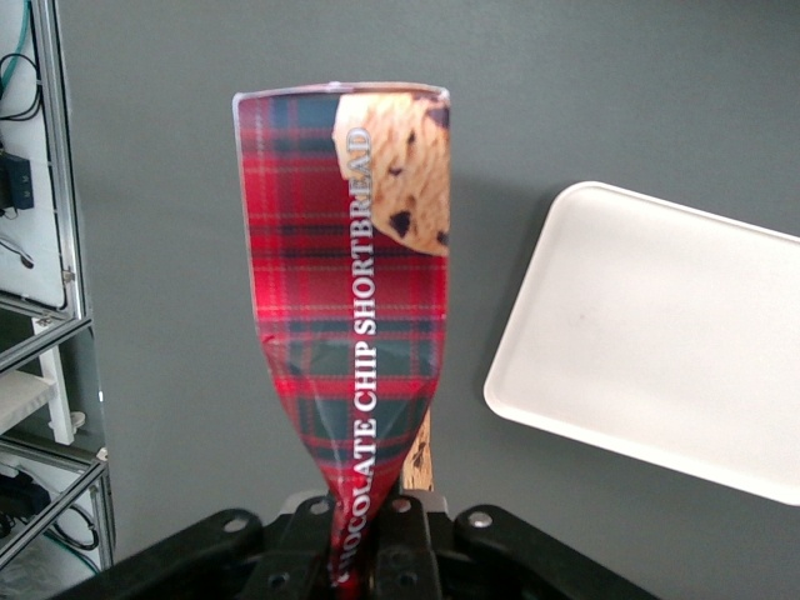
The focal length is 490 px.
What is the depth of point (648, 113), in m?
0.409
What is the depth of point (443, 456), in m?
0.576
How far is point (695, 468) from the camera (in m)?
0.526
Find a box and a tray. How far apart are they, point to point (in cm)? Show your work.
Box: at (351, 314), depth ≈ 10.3 cm
Tray: at (650, 339), depth ≈ 48.3 cm
Gap in the image plane ≈ 26.0 cm
Depth gap = 48.3 - 10.3 = 38.0 cm
Straight-line distance = sqrt(gap in the image plane^2 + depth gap^2) = sqrt(26.0^2 + 38.0^2) = 46.0 cm
